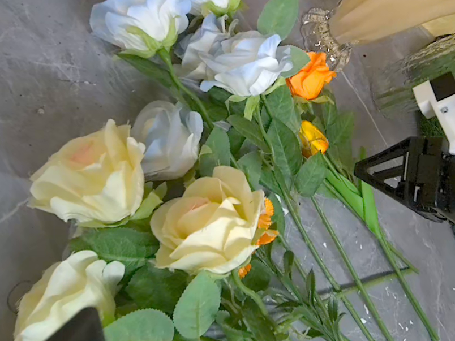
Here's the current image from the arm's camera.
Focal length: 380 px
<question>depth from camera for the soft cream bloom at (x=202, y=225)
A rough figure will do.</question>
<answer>24 cm</answer>
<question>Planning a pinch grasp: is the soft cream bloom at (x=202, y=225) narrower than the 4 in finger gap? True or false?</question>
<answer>true</answer>
